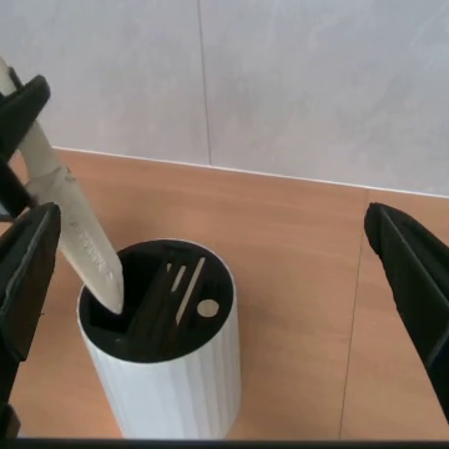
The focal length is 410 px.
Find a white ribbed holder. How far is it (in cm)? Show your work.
Position in the image: (175, 397)
Edges: (105, 390), (238, 337)
Size in the image = √((238 − 105)² + (390 − 337)²) = 143 px
Real size ≈ 13.2 cm
Depth = focal length × real size / size in the image = 410 × 13.2 / 143 = 37.8 cm
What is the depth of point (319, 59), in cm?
67.4
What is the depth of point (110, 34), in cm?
76.8
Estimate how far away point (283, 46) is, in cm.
67.9
